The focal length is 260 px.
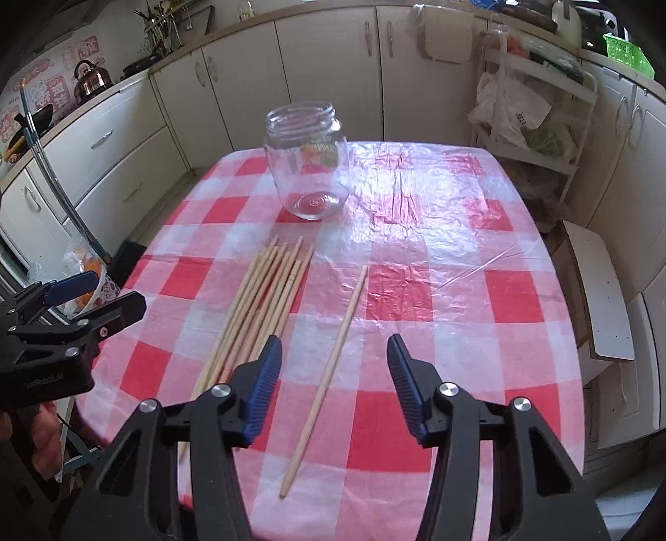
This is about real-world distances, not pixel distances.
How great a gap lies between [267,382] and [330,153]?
208 millimetres

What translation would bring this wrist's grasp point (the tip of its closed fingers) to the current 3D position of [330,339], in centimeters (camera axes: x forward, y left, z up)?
(6.3, 0.4, -1.0)

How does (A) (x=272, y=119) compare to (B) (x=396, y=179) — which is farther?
(B) (x=396, y=179)

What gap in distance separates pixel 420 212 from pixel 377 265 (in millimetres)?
92

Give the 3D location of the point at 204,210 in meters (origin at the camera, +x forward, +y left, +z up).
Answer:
(0.321, 0.185, 0.097)

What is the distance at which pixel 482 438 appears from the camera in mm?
63

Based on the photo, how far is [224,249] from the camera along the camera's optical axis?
26.7 cm

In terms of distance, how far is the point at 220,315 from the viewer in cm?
21.5

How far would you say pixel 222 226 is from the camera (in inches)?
11.53

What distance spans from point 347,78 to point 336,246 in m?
0.838

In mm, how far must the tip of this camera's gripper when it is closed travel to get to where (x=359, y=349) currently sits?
60

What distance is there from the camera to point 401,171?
0.320 m

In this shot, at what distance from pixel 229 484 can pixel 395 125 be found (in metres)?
1.038

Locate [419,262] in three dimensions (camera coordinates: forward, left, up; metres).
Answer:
(0.227, -0.078, 0.015)

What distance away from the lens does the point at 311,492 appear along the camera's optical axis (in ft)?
0.400

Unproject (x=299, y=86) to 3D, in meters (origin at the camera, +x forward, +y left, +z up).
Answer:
(0.784, 0.137, 0.745)

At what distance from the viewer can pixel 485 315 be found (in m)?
0.185

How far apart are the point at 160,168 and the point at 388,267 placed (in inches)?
55.18

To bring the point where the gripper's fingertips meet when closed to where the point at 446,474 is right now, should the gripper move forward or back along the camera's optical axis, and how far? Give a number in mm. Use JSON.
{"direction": "back", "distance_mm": 86}

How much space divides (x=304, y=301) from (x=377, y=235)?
99 mm

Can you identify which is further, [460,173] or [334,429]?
[460,173]

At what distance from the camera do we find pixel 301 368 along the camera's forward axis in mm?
180

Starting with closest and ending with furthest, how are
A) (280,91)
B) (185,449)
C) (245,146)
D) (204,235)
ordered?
1. (185,449)
2. (204,235)
3. (280,91)
4. (245,146)

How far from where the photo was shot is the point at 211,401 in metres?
0.070

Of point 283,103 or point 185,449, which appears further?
point 283,103

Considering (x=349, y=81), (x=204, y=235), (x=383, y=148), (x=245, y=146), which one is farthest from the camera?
(x=245, y=146)

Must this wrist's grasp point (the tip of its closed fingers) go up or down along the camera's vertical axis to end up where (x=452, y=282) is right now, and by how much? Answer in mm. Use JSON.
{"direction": "up", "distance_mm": 33}
